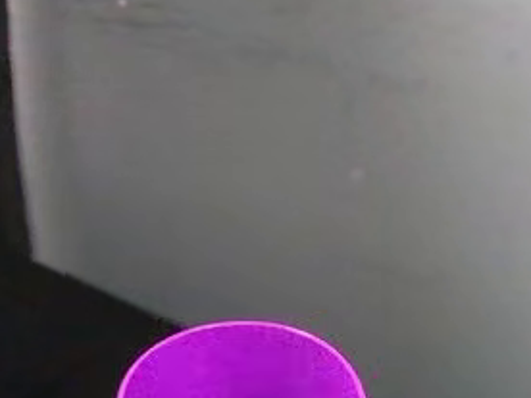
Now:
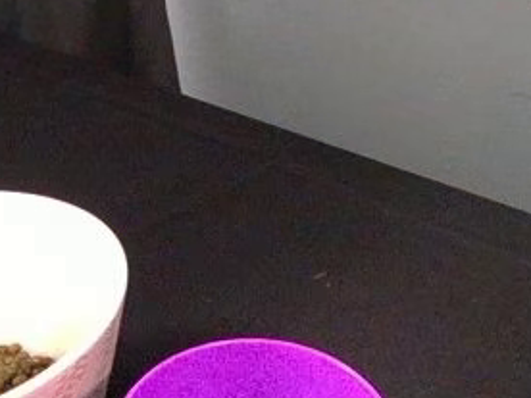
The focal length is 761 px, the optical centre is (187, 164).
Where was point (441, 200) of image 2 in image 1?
hidden
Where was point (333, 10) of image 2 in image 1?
[180, 167]
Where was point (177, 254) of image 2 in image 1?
out of view
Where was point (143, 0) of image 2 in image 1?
out of view
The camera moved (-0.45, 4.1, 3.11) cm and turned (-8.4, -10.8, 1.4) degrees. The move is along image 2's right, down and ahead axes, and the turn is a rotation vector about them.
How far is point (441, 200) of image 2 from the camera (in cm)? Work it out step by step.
Match in image 1: hidden, so can't triangulate
Depth by eye ~ 42.3 cm
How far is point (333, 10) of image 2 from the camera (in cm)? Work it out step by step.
Match in image 1: (180, 167)
Lens distortion: small
With the camera's turn undone = (180, 167) rotated by (8.4, 10.8, -1.4) degrees = (325, 52)
Parallax in y = 52 - 10 = 42 px
Pixels from centre = 52 - 164 = -112 px
Depth = (focal length * move down - pixels from centre * move ahead) / parallax = (761 * 4.1 - (-112) * 3.11) / 42 = (3120.1 - (-348.32)) / 42 = 3468.42 / 42 = 82.6 cm
